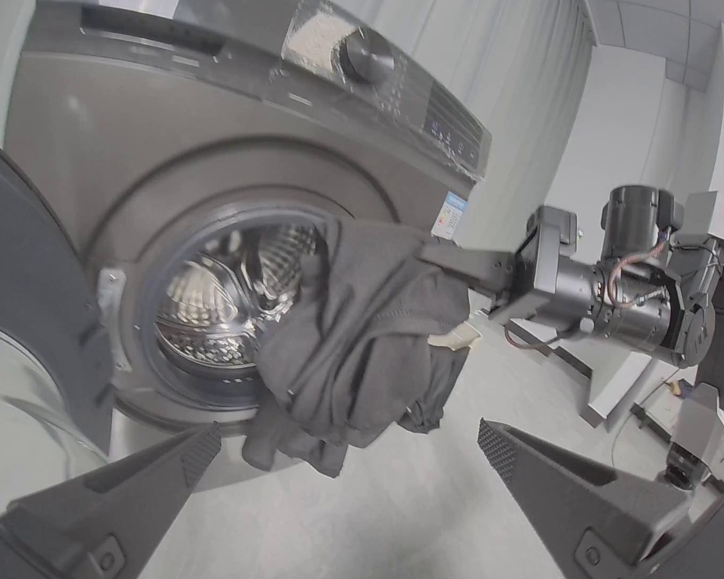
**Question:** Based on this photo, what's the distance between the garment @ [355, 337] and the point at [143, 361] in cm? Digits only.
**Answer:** 26.7

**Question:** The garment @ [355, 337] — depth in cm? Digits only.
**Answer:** 20.4

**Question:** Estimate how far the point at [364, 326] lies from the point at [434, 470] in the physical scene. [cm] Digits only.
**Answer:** 83.0

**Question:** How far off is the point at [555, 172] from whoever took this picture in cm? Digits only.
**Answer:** 201.3

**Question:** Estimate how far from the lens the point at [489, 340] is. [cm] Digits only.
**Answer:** 203.1

